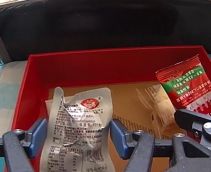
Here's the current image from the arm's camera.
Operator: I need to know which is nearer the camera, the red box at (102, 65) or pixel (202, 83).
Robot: pixel (202, 83)
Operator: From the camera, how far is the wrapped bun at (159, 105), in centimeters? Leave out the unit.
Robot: 24.0
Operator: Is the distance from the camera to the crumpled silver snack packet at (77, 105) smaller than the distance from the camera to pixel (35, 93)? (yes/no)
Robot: Yes
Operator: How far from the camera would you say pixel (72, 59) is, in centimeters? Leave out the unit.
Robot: 26.8
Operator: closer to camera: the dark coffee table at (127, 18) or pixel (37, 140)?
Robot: pixel (37, 140)
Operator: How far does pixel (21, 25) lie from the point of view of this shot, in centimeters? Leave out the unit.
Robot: 27.4
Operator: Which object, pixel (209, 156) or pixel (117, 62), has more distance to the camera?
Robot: pixel (117, 62)
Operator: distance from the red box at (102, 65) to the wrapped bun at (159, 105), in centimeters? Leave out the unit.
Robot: 10.5
